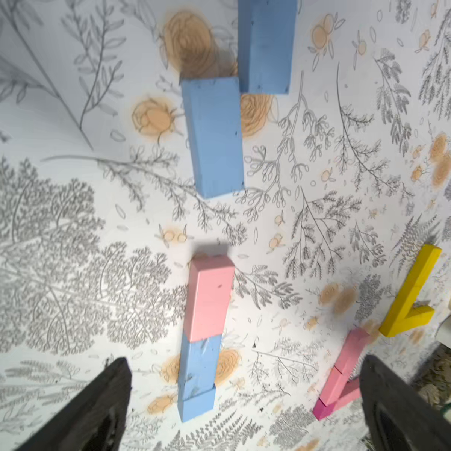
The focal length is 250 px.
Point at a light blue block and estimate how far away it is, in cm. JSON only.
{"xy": [212, 96], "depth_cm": 13.2}
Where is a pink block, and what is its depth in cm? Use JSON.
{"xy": [212, 270], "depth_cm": 17.6}
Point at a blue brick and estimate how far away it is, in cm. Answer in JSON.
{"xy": [199, 354], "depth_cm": 20.0}
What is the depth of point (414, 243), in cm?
35.3
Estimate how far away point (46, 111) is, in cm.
11.4
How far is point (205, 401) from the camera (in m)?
0.227
